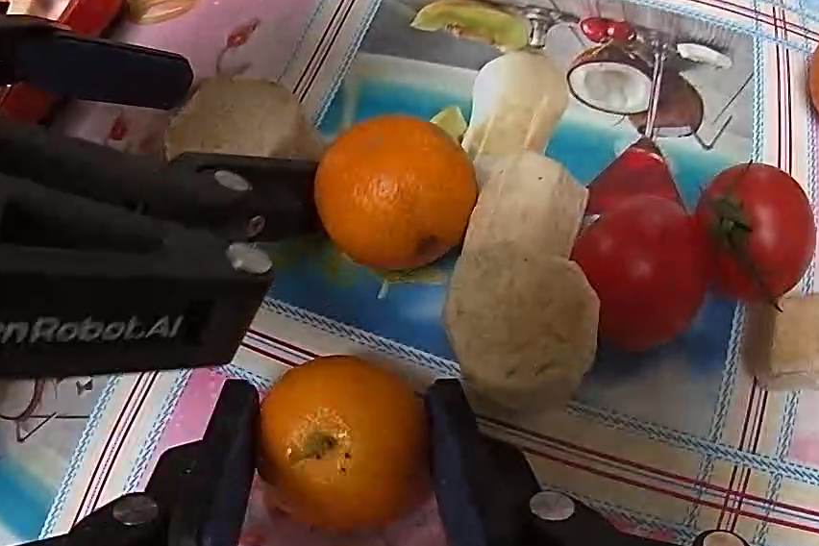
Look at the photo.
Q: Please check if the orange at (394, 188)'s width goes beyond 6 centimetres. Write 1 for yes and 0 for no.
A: 0
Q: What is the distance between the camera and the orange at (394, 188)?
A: 12.2 centimetres
